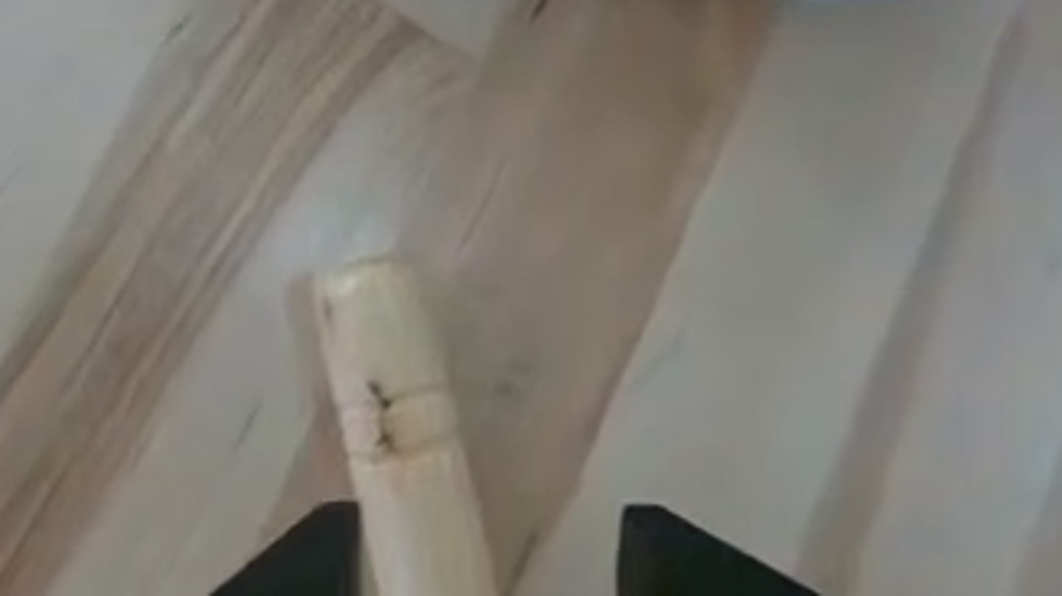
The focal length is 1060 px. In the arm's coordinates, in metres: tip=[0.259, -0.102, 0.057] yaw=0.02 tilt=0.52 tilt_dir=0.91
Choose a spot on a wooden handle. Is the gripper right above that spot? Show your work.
Wooden handle: pixel (431, 561)
Spot straight below the gripper: (373, 511)
Offset right in the picture ≈ 0.009 m
Offset up in the picture ≈ -0.007 m
Picture right, in the arm's axes = (cos(yaw), sin(yaw)) = (cos(0.02), sin(0.02)) = (1.000, 0.020)
Picture up, in the arm's axes = (-sin(yaw), cos(yaw)) = (-0.020, 1.000)
Move = offset right * picture right + offset up * picture up = 0.009 * (1.000, 0.020) + (-0.007) * (-0.020, 1.000) = (0.009, -0.007) m
Target = tip + move = (0.259, -0.102) + (0.009, -0.007) = (0.268, -0.109) m
Length of the move = sqrt(0.009^2 + (-0.007)^2) = 0.011 m
Lined up (within 0.02 m)? 0.011 < 0.02, so yes
